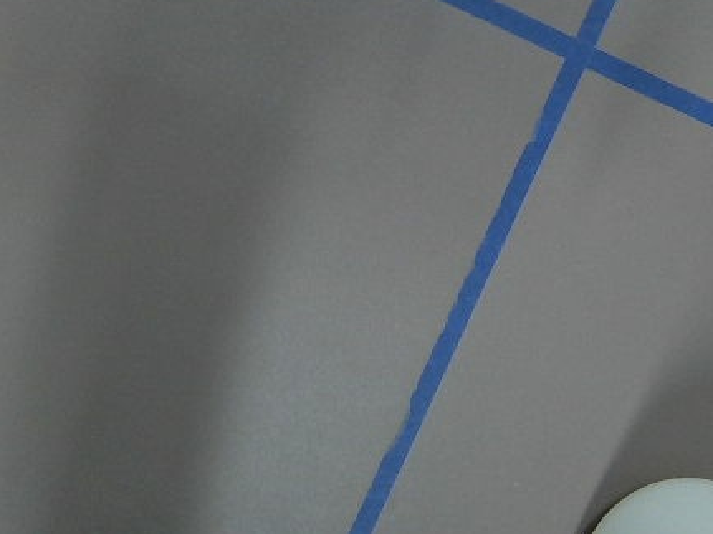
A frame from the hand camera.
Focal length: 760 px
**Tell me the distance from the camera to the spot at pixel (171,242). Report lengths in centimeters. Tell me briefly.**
Somewhere near 35.1 cm.

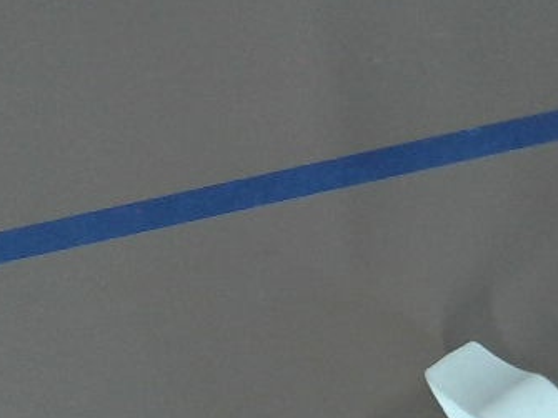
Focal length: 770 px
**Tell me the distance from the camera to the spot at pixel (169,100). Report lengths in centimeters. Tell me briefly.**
Somewhere near 25.0 cm.

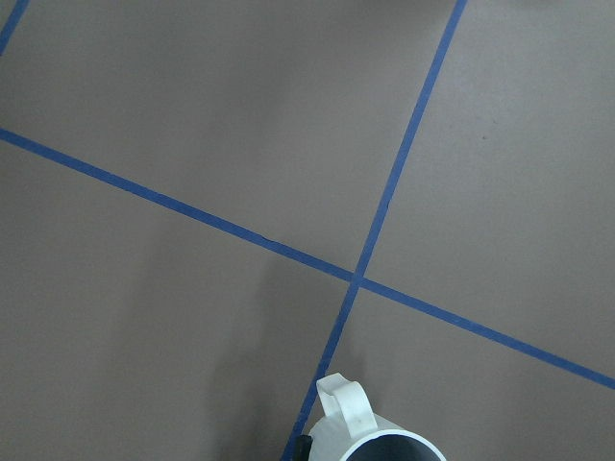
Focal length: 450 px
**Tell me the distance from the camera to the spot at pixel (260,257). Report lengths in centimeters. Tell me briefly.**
Somewhere near 43.0 cm.

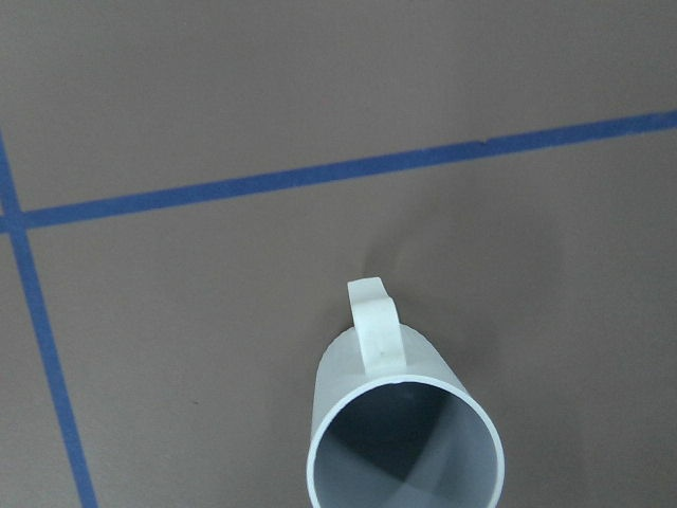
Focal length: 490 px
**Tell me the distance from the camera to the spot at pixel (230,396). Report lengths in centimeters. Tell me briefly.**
Somewhere near 29.5 cm.

